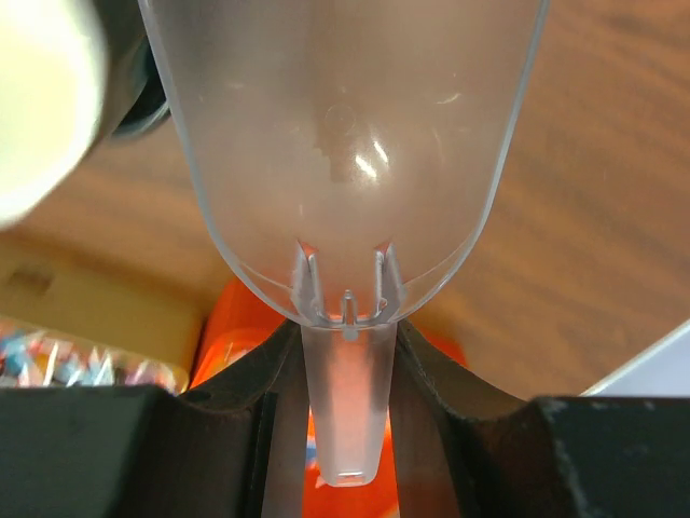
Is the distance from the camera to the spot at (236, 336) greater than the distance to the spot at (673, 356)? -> no
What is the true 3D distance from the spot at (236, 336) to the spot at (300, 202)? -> Straight line: 9.8 cm.
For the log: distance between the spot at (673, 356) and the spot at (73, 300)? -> They're about 44.0 cm apart.
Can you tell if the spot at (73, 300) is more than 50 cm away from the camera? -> no
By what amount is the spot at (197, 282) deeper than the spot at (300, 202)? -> Just about 10.9 cm.
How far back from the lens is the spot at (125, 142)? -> Roughly 20.1 cm from the viewpoint.
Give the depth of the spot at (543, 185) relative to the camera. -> I'd estimate 23.7 cm.
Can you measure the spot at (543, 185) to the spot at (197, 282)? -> Straight line: 20.8 cm.
